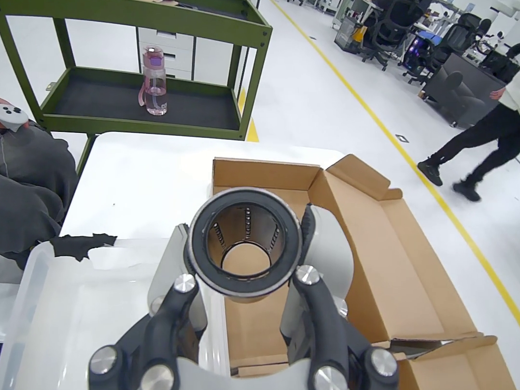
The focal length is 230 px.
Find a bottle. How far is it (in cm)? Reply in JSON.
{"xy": [153, 93], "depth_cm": 81.8}
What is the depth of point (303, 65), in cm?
262.4
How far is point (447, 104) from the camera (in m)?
2.660
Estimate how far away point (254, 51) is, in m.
2.542
